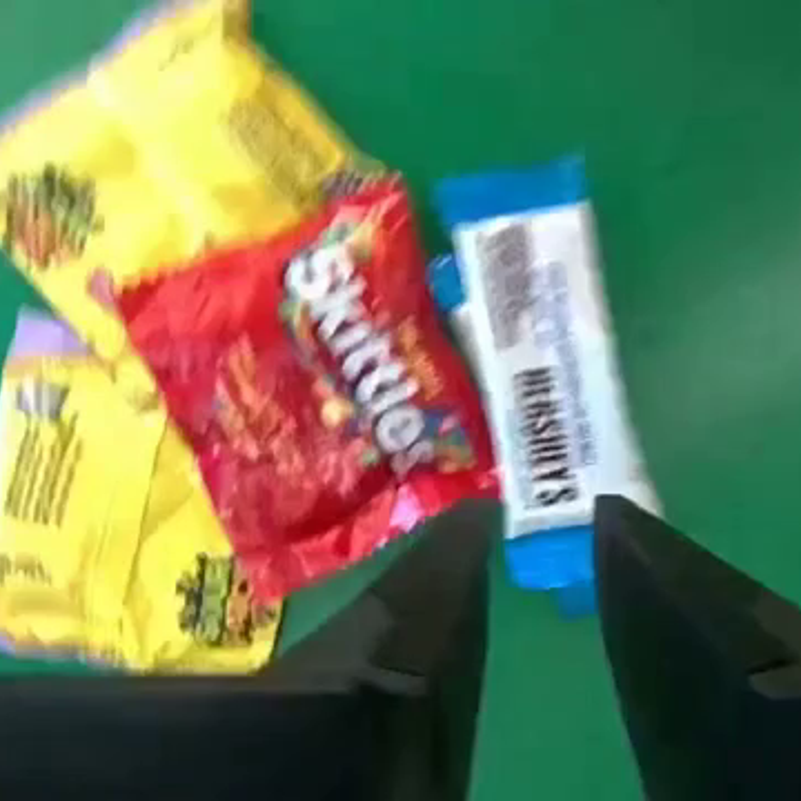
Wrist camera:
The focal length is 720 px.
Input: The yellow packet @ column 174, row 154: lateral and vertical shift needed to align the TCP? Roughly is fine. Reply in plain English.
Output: Along its own axes, the gripper should go toward the yellow packet @ column 174, row 154 by 8 centimetres to the left and 5 centimetres up.
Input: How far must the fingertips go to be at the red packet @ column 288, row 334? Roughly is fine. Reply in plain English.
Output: Straight-line range from the fingertips to the red packet @ column 288, row 334: 9 centimetres.
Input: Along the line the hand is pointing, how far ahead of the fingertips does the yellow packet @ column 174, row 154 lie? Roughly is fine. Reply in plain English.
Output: Projected onto the approach axis, the distance from the fingertips to the yellow packet @ column 174, row 154 comes to 8 centimetres.
